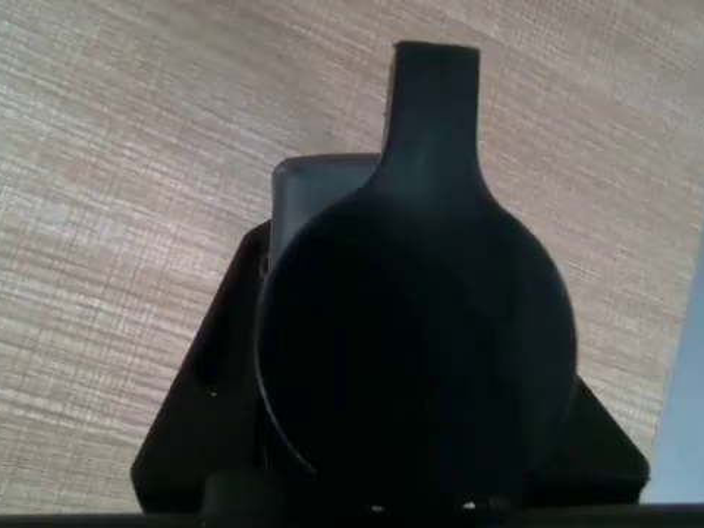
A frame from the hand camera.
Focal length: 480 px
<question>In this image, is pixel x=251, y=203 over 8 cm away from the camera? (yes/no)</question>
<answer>Yes.</answer>
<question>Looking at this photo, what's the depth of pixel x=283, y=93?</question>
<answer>Approx. 18.4 cm.</answer>
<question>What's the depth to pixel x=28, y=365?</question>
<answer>Approx. 15.3 cm.</answer>
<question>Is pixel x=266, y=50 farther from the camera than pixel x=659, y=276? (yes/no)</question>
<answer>No.</answer>
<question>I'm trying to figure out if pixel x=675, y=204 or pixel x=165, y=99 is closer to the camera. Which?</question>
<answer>Pixel x=165, y=99.</answer>
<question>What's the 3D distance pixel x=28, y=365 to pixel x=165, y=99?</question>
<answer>Approx. 10.6 cm.</answer>
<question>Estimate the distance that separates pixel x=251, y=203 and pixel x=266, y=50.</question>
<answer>Approx. 6.0 cm.</answer>
